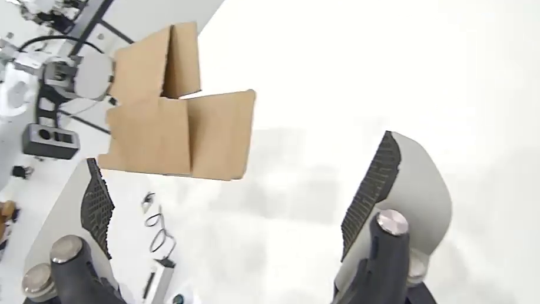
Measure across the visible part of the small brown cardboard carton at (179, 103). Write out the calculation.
True size ≈ 15.7 cm
Edge pixels: (171, 174), (189, 23)
Apparent size = √((189 - 171)² + (174 - 23)²) = 152 px
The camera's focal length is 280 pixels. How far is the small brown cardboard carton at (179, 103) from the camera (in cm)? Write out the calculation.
Depth = focal length · true size / apparent size = 280 · 15.7 / 152 = 28.9 cm
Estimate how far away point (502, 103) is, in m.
0.271
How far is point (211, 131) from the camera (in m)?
0.265
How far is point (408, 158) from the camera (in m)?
0.087
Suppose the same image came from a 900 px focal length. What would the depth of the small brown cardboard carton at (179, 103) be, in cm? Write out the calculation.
Depth = focal length · true size / apparent size = 900 · 15.7 / 152 = 93.0 cm
